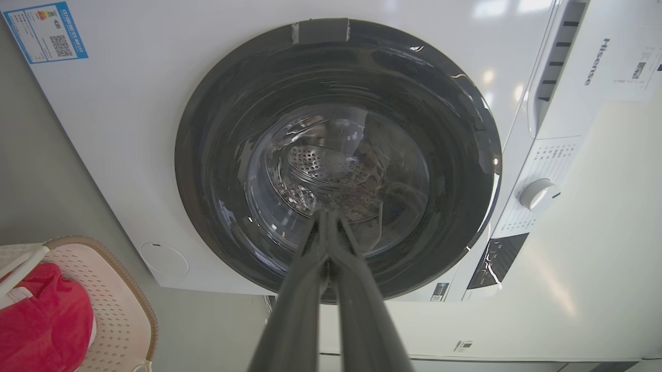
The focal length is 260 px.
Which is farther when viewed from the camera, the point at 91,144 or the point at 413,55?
the point at 91,144

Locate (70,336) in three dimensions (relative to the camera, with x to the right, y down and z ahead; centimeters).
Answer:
(-36.4, 21.1, 33.6)

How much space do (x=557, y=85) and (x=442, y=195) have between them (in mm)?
186

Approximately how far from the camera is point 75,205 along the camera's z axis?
0.423 meters

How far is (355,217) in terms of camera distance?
0.462 metres

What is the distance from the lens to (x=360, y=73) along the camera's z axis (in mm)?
281

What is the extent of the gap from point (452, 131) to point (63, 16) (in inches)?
19.50

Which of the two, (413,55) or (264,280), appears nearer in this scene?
(413,55)

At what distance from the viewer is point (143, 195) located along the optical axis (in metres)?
0.437

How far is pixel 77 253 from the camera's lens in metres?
0.341

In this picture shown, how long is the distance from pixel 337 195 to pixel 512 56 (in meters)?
0.298

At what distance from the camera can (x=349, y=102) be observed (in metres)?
0.318

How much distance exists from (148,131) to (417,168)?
15.61 inches

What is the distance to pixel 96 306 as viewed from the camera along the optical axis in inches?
15.74

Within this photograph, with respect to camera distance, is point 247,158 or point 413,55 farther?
point 247,158

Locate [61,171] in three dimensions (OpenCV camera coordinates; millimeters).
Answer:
(-444, -24, 397)

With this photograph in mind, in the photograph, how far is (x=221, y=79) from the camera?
287 millimetres

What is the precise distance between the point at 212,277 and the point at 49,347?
0.285 m

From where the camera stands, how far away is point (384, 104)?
314mm

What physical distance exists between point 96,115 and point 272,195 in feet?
0.918

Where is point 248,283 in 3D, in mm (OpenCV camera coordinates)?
(-185, 217, 569)
